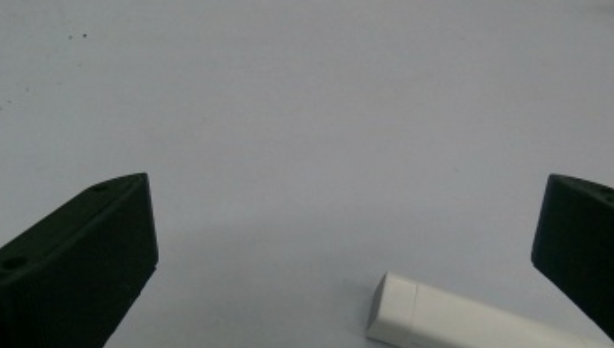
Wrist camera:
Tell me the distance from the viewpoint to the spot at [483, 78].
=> around 26.6 centimetres
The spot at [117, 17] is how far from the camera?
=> around 24.9 centimetres
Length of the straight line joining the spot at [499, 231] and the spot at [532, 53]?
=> around 18.5 centimetres
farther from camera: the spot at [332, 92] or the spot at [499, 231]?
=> the spot at [332, 92]
